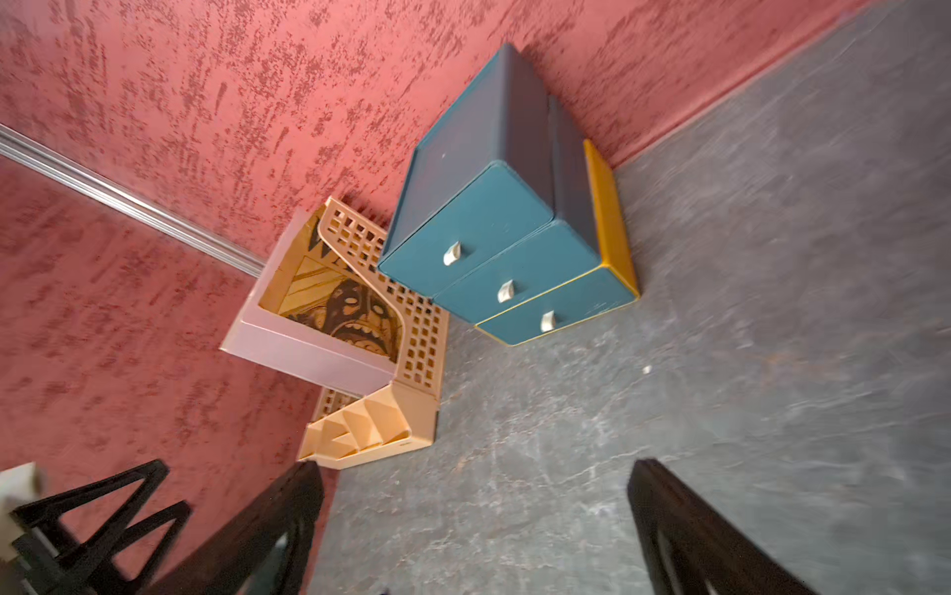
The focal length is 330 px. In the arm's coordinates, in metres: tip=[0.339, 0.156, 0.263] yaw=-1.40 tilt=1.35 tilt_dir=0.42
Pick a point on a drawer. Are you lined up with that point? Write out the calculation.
Drawer: pixel (503, 216)
Going straight down, the gripper lands at: (762, 571)
Offset right in the image: about -0.025 m
Offset up in the image: about 0.212 m
Image right, in the arm's axes = (cos(yaw), sin(yaw)) = (cos(-1.40), sin(-1.40)) = (0.170, -0.985)
Image up, in the arm's axes = (-sin(yaw), cos(yaw)) = (0.985, 0.170)
Move = offset right * image right + offset up * image up = -0.025 * (0.170, -0.985) + 0.212 * (0.985, 0.170) = (0.205, 0.061) m
New position = tip + move = (0.339, 0.156) + (0.205, 0.061) = (0.544, 0.217) m
Distance to move = sqrt(0.205^2 + 0.061^2) = 0.214 m
Lined up (within 0.02 m)? 0.214 >= 0.02, so no
